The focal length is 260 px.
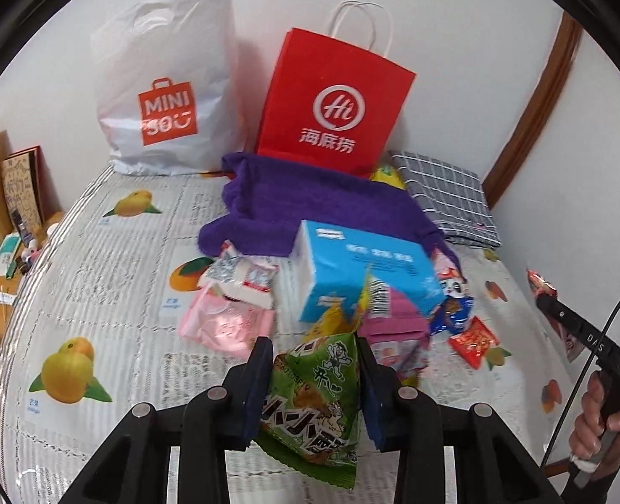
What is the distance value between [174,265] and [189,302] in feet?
0.169

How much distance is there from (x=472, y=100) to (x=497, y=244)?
1.281 ft

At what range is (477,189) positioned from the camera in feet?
2.040

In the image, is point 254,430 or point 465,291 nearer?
point 254,430

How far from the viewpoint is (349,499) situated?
4.77 inches

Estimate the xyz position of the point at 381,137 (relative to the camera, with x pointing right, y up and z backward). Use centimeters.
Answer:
(13.1, 21.5, -43.3)

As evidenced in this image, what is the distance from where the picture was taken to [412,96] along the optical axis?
0.475 meters

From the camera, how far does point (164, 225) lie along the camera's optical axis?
11.05 inches

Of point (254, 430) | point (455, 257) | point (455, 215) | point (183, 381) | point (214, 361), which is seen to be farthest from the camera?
point (455, 215)

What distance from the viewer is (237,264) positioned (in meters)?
0.236

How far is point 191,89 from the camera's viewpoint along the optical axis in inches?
11.13

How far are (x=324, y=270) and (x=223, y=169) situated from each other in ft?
0.963

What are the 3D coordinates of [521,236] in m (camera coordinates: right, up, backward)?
(0.625, 0.065, -0.577)

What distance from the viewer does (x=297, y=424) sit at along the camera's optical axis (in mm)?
83

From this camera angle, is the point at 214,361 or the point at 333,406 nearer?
the point at 333,406

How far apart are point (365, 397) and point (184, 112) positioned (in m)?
0.401

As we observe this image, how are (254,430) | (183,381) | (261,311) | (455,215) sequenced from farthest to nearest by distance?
(455,215) → (261,311) → (183,381) → (254,430)

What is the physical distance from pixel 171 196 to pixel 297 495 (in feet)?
1.236

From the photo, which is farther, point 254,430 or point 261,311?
point 261,311

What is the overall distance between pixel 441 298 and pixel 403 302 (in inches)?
3.52

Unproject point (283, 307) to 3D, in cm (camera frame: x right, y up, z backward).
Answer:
(-2.6, -5.4, -24.8)

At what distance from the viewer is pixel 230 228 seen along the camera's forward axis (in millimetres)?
263

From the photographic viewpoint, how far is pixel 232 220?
26.3 centimetres
